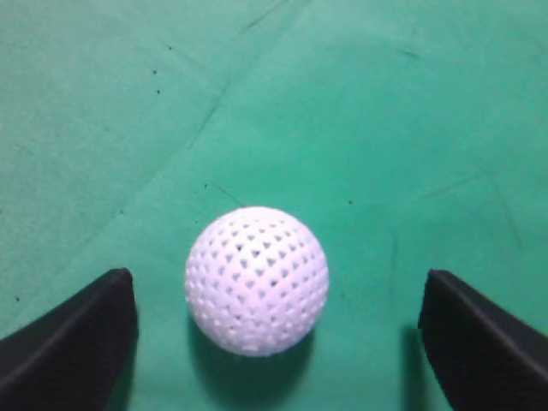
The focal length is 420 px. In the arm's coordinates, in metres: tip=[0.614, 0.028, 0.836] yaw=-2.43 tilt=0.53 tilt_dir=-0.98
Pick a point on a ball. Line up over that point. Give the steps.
Ball: at (258, 279)
Going straight down, the gripper lands at: (282, 302)
Gap right in the picture: about -0.008 m
Gap up in the picture: about 0.007 m
Picture right, in the arm's axes = (cos(yaw), sin(yaw)) = (cos(-2.43), sin(-2.43)) = (-0.757, -0.653)
Picture up, in the arm's axes = (-sin(yaw), cos(yaw)) = (0.653, -0.757)
Move = gap right * picture right + gap up * picture up = -0.008 * (-0.757, -0.653) + 0.007 * (0.653, -0.757) = (0.011, 0.000) m
New position = tip + move = (0.614, 0.028) + (0.011, 0.000) = (0.625, 0.028) m
Length of the move = sqrt(0.011^2 + 0.000^2) = 0.011 m
Already lined up (within 0.02 m)? 0.011 < 0.02, so yes
